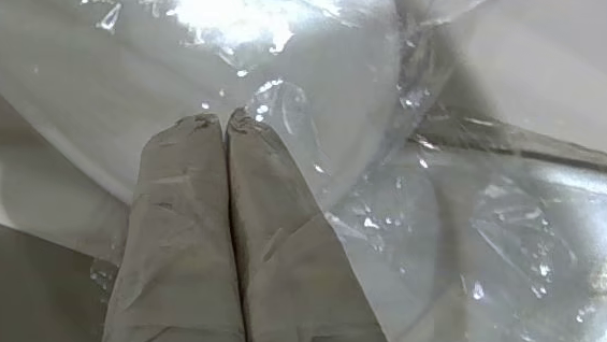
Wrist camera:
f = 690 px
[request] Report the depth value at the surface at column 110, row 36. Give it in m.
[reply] roughly 0.181 m
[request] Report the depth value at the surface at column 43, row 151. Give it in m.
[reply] roughly 0.239 m
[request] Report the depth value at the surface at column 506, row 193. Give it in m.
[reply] roughly 0.257 m
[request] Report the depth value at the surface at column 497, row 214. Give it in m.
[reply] roughly 0.256 m
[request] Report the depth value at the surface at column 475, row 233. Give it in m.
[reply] roughly 0.253 m
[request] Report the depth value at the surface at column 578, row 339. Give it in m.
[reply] roughly 0.269 m
